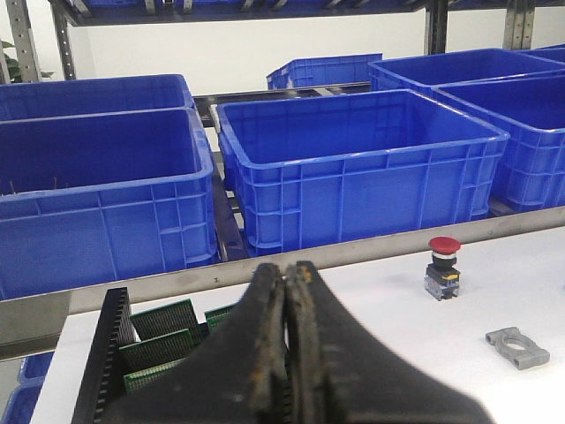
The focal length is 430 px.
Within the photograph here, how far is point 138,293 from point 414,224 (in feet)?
1.444

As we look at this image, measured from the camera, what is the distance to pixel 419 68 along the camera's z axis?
1.277 m

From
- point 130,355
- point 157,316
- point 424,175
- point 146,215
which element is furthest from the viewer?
point 424,175

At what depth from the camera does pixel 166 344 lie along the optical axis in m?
0.391

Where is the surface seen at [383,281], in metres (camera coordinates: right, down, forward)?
(0.146, 0.129, 0.631)

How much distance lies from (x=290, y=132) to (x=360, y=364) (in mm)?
850

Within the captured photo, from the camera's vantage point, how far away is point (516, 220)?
750 mm

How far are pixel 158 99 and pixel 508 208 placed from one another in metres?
0.838

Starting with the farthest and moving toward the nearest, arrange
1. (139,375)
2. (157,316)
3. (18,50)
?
(18,50)
(157,316)
(139,375)

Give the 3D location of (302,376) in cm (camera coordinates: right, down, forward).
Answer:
(0.4, 3.7, 8.9)

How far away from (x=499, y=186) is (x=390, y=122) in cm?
26.9

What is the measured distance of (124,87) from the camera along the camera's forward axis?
42.77 inches

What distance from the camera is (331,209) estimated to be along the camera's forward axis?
0.652 m

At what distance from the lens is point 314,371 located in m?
0.078

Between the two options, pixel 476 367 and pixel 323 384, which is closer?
pixel 323 384

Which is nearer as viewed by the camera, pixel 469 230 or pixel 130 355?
pixel 130 355

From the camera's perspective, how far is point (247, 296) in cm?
10.1

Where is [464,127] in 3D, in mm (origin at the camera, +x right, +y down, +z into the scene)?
(322, -115, 772)

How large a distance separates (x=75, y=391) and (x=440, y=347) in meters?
0.398

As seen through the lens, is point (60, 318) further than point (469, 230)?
No

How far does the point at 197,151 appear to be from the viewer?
2.154 feet

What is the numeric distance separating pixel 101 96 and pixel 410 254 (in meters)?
0.829

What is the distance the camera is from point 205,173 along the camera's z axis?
569 millimetres
